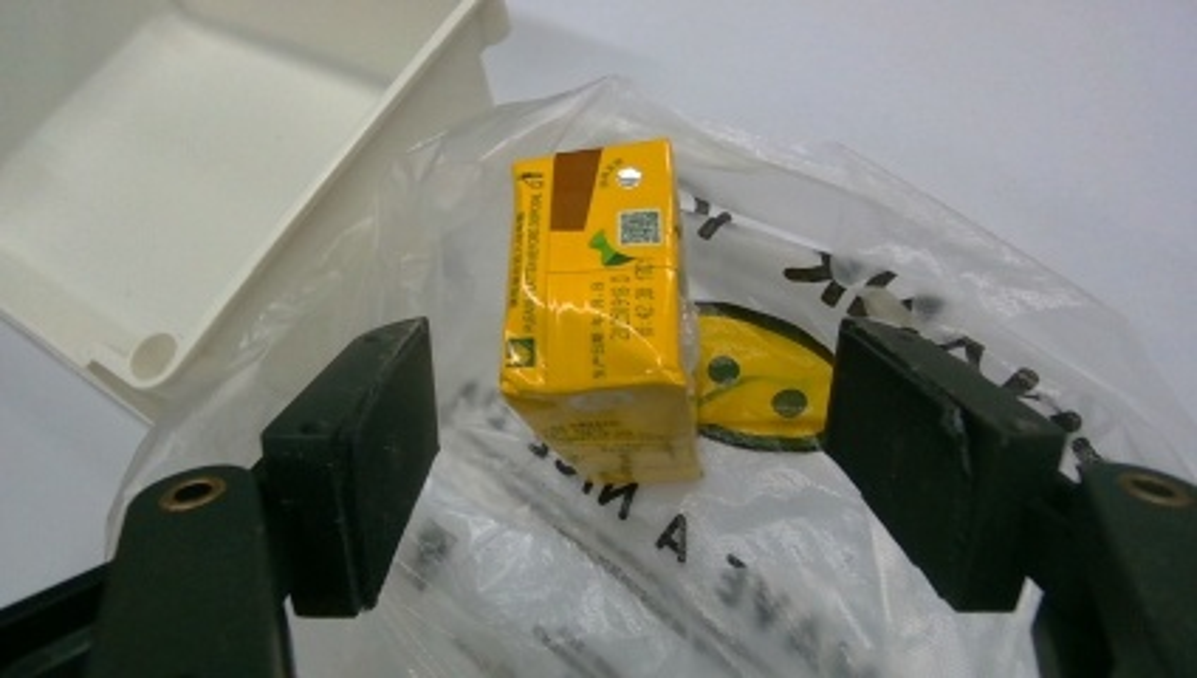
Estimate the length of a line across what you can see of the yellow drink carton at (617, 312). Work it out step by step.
Real span ≈ 4.0 cm
Endpoints: (507, 315), (688, 311)
Span in the image = √((688 - 507)² + (315 - 311)²) = 181 px
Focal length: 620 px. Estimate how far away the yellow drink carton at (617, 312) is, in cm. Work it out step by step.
Distance from the camera = focal length · real span / span in the image = 620 · 4.0 / 181 = 13.7 cm
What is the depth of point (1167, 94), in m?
0.247
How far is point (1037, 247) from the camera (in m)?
0.232
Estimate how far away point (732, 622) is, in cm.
19.9
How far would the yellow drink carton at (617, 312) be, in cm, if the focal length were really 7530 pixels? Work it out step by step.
Distance from the camera = focal length · real span / span in the image = 7530 · 4.0 / 181 = 166.4 cm
